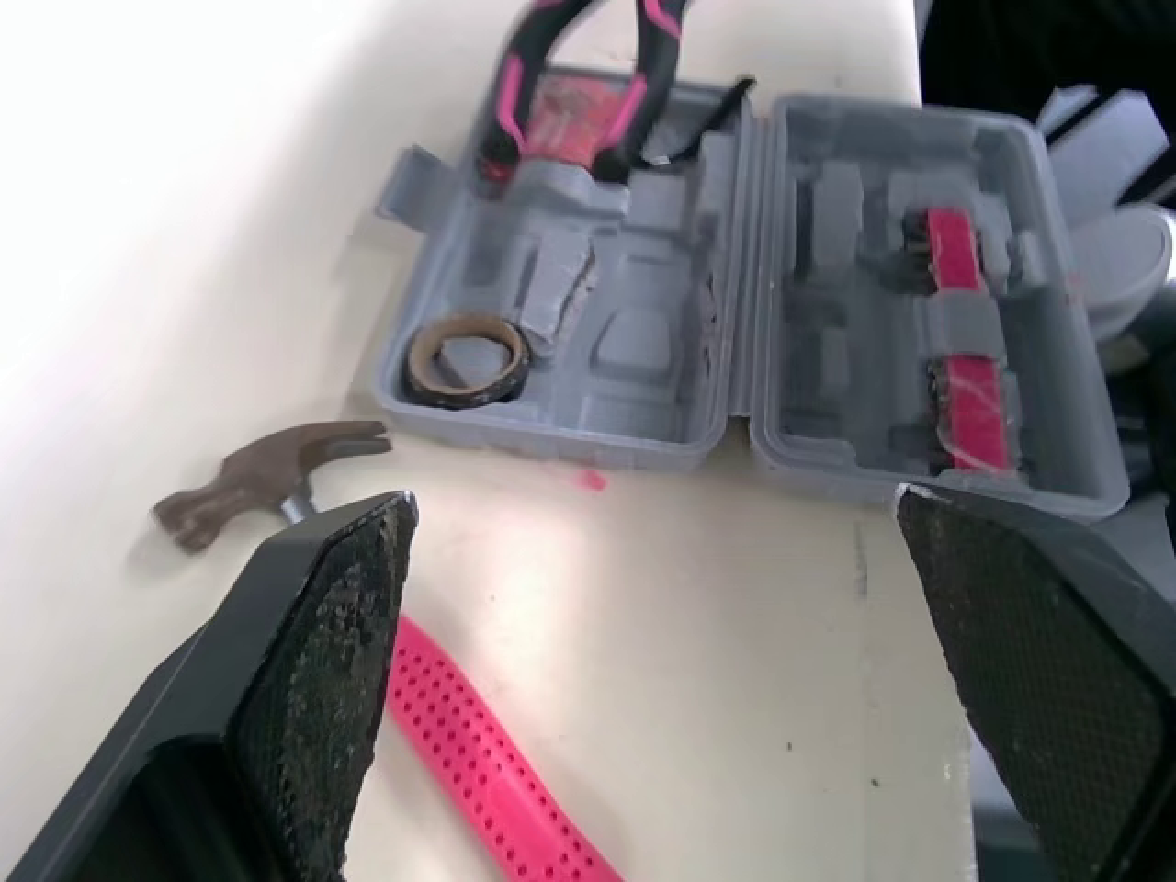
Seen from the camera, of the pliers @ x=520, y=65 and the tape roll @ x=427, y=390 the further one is the pliers.
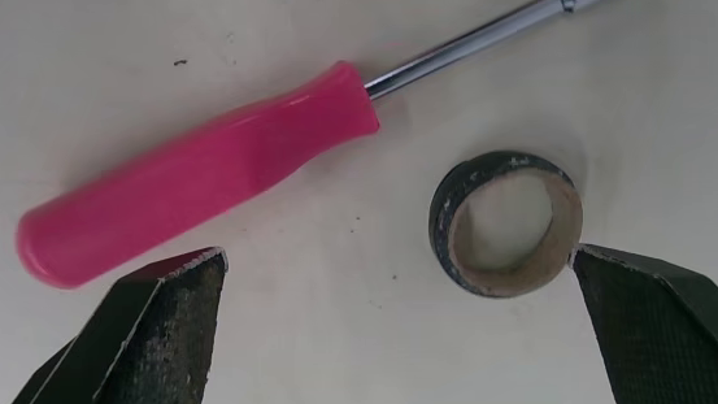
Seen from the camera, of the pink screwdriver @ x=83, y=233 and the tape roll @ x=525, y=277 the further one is the tape roll.
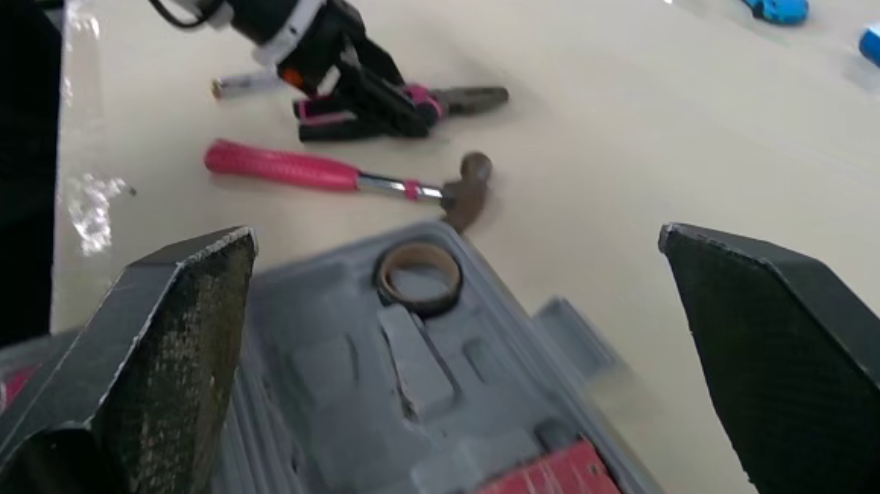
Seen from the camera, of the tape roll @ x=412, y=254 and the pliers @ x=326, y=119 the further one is the pliers.
